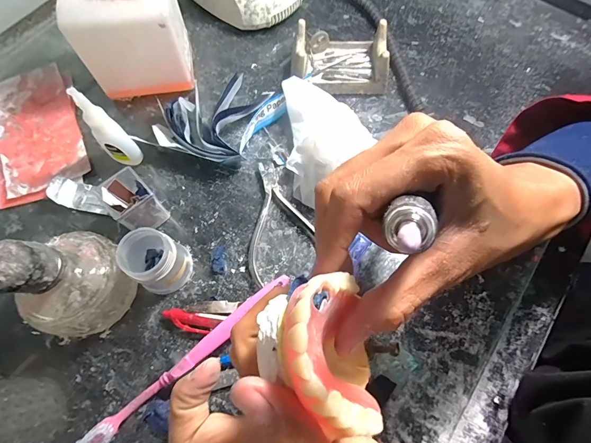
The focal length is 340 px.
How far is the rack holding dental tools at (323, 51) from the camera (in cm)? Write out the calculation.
Opposite edges: (290, 58), (389, 58)
True size ≈ 10.1 cm
Size in pixels = 389 − 290 = 99 px
Distance from the camera = focal length × true size ÷ size in pixels = 340 × 10.1 ÷ 99 = 34.7 cm
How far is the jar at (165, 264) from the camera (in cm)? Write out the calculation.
Opposite edges: (123, 237), (186, 283)
True size ≈ 6.2 cm
Size in pixels = √((186 − 123)² + (283 − 237)²) = 78 px
Distance from the camera = focal length × true size ÷ size in pixels = 340 × 6.2 ÷ 78 = 27.0 cm
